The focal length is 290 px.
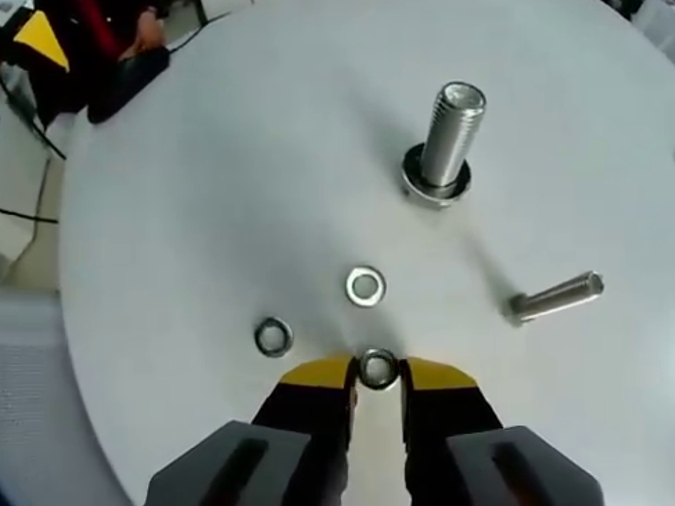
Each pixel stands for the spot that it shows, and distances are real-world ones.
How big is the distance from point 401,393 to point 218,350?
89mm

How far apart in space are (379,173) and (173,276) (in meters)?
0.13

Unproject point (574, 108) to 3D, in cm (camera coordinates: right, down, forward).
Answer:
(19.9, -12.0, 16.6)

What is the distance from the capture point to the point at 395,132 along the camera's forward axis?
16.6 centimetres

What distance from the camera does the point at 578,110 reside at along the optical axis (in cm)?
16.6

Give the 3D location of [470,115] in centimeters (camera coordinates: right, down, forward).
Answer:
(4.6, -4.8, 8.8)

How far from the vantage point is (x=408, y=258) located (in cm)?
14.0

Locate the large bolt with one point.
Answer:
(448, 140)

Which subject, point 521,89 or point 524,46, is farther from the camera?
point 524,46

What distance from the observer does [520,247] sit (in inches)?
5.32

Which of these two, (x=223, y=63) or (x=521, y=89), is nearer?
(x=521, y=89)

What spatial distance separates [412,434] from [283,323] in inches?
3.22

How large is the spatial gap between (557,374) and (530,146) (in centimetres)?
14.5

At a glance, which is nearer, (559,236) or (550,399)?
(550,399)

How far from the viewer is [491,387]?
11.5cm

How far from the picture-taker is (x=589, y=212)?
0.14 m

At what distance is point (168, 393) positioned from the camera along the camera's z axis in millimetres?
127

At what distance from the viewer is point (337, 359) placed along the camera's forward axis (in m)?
0.10
